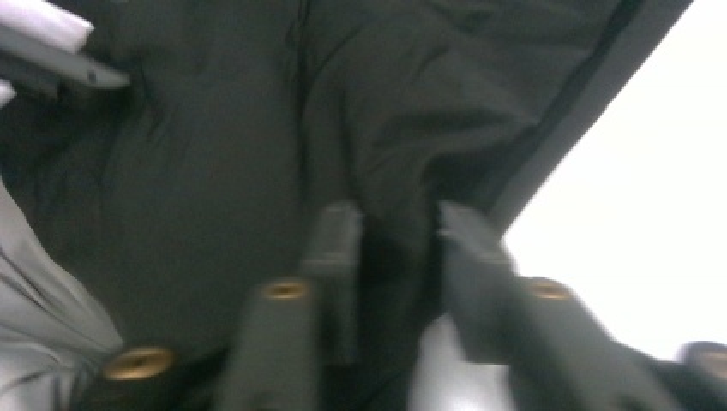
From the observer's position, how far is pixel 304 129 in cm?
15.4

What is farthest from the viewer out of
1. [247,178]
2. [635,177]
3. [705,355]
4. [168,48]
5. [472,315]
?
[168,48]

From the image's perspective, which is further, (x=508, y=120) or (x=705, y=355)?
(x=508, y=120)

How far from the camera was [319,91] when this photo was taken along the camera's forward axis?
157 mm

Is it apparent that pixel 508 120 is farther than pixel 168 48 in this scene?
No

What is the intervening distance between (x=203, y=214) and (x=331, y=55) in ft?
0.28

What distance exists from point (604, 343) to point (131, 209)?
17.1 cm

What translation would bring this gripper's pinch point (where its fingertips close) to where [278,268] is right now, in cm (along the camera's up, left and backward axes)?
(-1.5, 3.8, -1.9)

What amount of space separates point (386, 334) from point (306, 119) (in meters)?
0.10

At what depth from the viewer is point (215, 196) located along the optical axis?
0.15 metres

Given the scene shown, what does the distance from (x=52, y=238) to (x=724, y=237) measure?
25.5 cm

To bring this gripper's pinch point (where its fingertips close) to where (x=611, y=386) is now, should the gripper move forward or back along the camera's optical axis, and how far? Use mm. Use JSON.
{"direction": "back", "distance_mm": 65}

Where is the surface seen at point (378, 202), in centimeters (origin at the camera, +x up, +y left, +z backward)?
(0.1, -0.5, -12.1)

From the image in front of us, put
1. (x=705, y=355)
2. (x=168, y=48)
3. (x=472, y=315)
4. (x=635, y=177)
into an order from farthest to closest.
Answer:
(x=168, y=48)
(x=635, y=177)
(x=472, y=315)
(x=705, y=355)

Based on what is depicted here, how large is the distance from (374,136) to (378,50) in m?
0.04

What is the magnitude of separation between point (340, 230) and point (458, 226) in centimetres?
2.9

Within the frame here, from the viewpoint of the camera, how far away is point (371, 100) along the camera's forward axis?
14.2cm

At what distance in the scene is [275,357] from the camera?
5.3cm

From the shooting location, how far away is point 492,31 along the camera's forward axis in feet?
0.48

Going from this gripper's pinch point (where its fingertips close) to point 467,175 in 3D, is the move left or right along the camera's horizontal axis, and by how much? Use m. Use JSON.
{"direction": "right", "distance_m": 0.025}

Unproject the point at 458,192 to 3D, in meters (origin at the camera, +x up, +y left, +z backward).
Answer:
(0.004, -0.031, -0.120)

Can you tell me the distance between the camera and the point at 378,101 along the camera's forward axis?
0.459ft

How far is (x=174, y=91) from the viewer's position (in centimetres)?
17.5

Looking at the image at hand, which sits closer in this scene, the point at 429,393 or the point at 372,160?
the point at 429,393

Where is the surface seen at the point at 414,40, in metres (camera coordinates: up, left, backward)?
(0.067, -0.021, -0.151)

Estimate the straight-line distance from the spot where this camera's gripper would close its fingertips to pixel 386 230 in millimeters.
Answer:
3

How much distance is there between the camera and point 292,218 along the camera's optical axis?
13.9 centimetres
